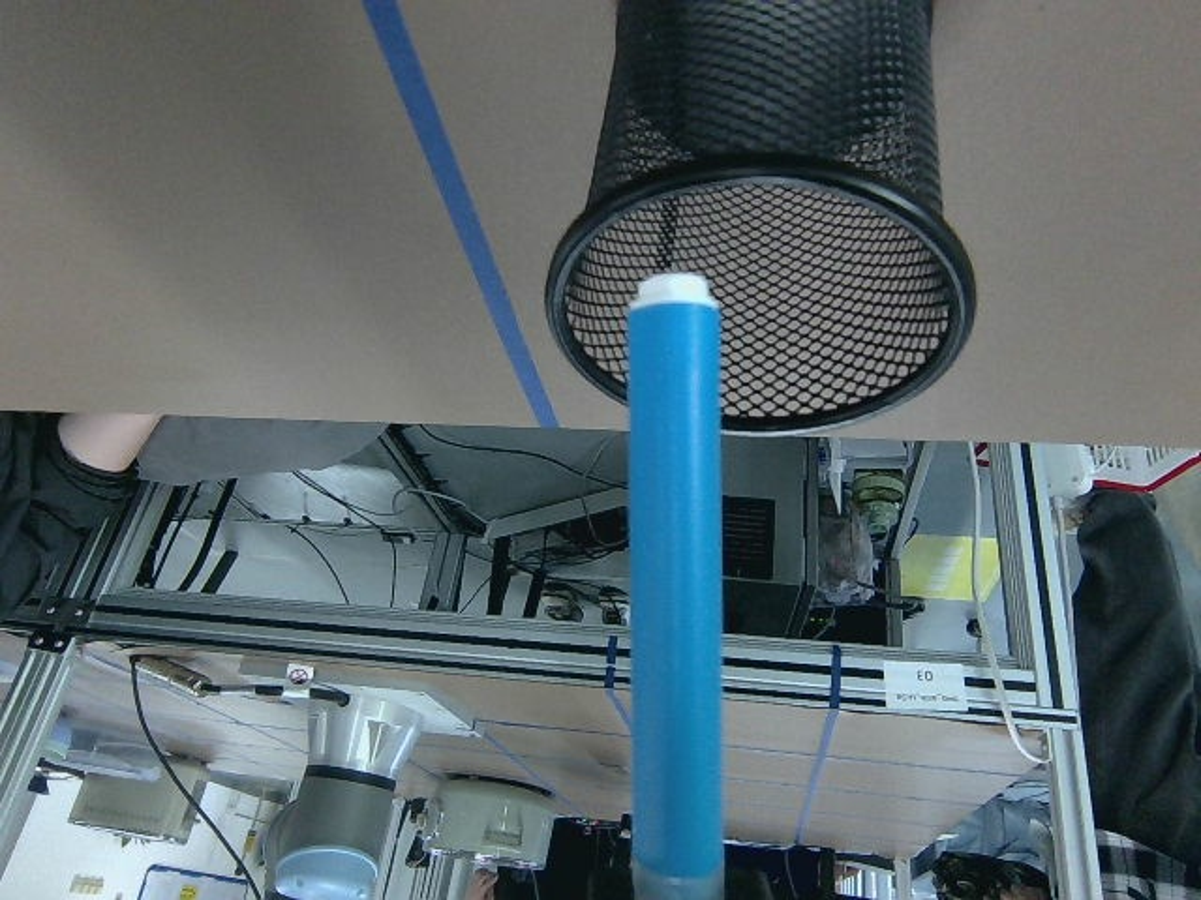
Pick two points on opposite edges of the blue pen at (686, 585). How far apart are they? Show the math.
Physical span ≈ 1.3 cm
Endpoints: (631, 586), (721, 585)
Apparent span = sqrt((721 - 631)^2 + (586 - 585)^2) = 90 px
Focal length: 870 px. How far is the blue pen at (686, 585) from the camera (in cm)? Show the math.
Depth = focal length * physical span / apparent span = 870 * 1.3 / 90 = 12.6 cm
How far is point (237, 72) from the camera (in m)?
0.274
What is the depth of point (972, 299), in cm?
17.9
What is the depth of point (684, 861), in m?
0.127
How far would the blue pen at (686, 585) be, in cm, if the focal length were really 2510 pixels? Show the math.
Depth = focal length * physical span / apparent span = 2510 * 1.3 / 90 = 36.3 cm
